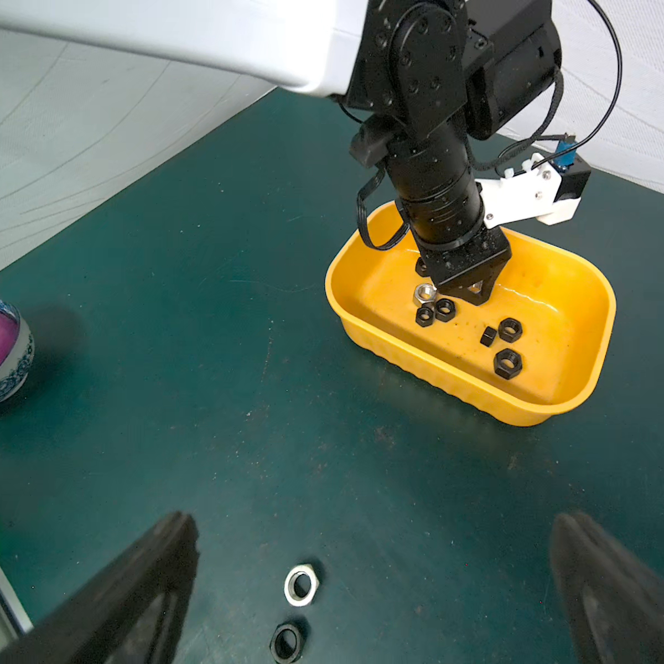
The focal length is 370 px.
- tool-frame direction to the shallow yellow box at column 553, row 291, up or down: down
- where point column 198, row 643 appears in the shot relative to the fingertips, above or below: below
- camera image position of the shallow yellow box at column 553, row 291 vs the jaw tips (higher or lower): higher
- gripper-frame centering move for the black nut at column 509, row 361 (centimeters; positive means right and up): (+13.8, -10.8)
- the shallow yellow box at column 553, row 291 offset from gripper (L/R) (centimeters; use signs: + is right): +19.0
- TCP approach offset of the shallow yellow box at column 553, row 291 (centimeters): 30.1
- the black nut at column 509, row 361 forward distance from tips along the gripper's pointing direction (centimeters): 25.6
